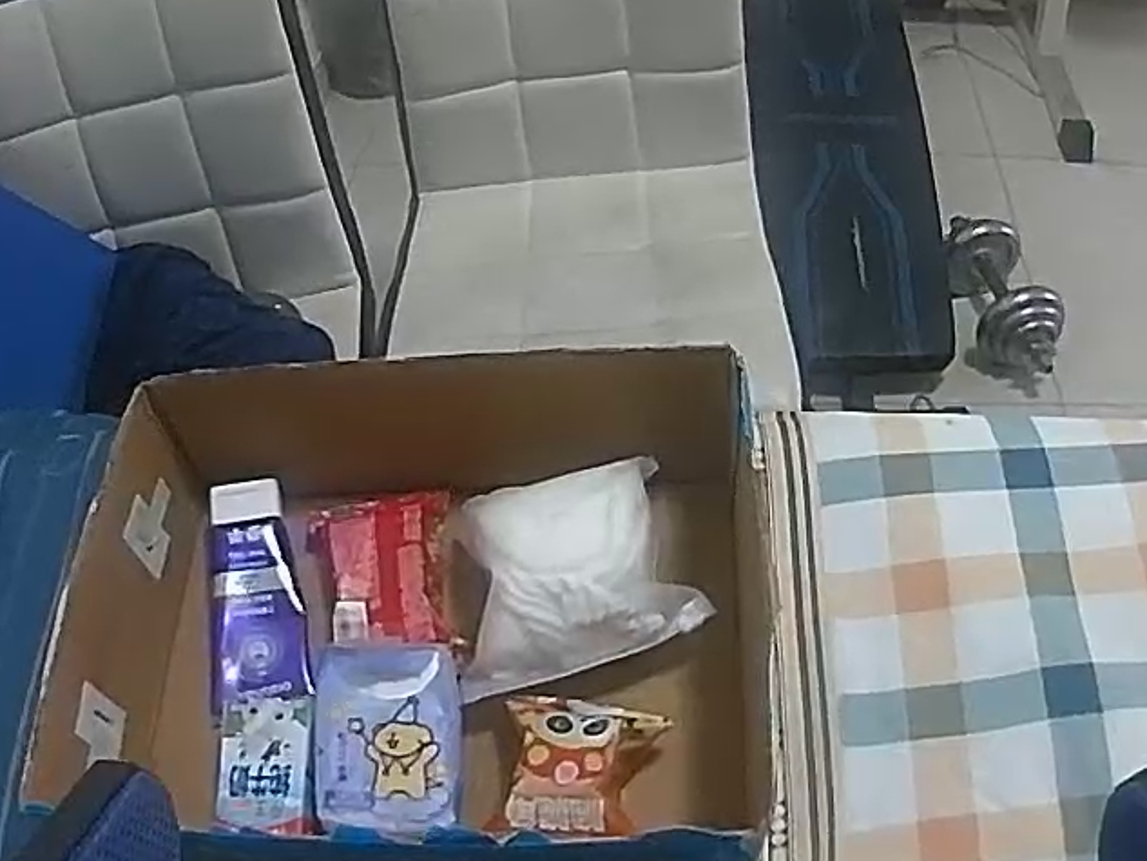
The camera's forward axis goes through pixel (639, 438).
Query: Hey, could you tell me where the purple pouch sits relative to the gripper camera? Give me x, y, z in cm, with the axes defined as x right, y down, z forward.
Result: [-21.3, 9.5, 59.7]
